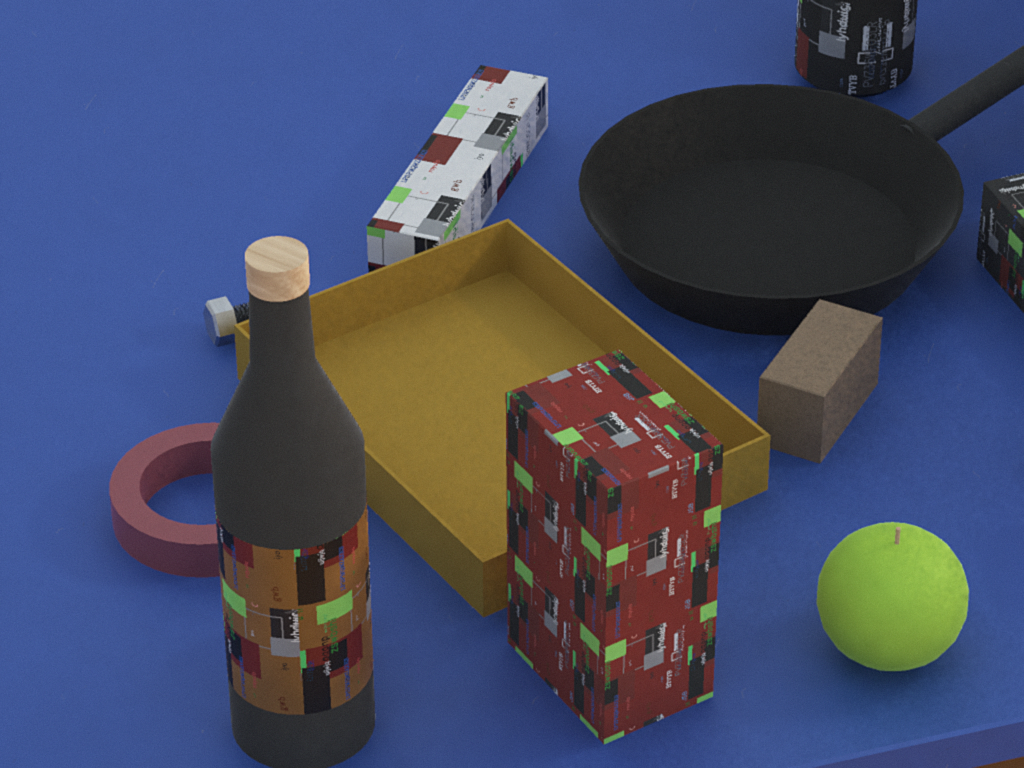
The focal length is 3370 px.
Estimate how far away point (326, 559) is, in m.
1.670
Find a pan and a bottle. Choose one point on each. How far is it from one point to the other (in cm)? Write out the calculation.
Pan: at (780, 198), depth ≈ 216.4 cm
Bottle: at (292, 536), depth ≈ 165.5 cm
Offset across the image ≈ 34.1 cm
Depth offset = 216.4 - 165.5 = 50.9 cm
Total distance = sqrt(offset across the image^2 + depth offset^2) = sqrt(34.1^2 + 50.9^2) = 61.3 cm
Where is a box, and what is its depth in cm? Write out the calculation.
Position in the image: (612, 543)
Edge pixels: (615, 351), (615, 739)
Span in the image = 739 - 351 = 388 px
Actual span ≈ 20.4 cm
Distance from the camera = focal length * actual span / span in the image = 3370 * 20.4 / 388 = 177.2 cm
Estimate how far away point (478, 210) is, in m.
2.131
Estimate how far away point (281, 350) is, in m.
1.614
